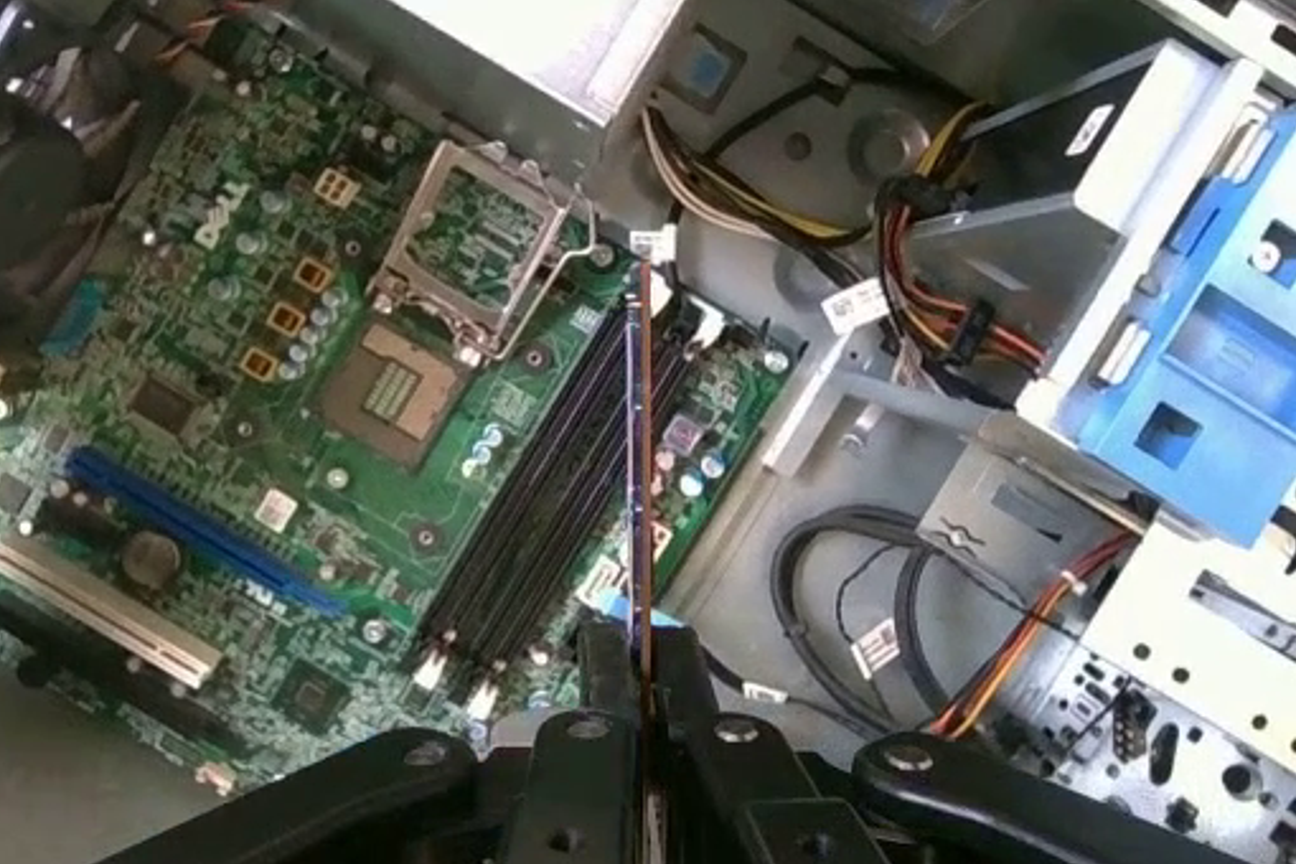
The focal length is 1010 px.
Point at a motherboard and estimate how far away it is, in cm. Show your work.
Pixel: (290, 512)
Opposite edges: (165, 753), (488, 148)
Apparent size = √((488 − 165)² + (753 − 148)²) = 686 px
True size ≈ 24.6 cm
Depth = focal length × true size / apparent size = 1010 × 24.6 / 686 = 36.2 cm
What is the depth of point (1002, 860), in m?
0.094
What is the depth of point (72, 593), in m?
0.344
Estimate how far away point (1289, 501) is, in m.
0.214
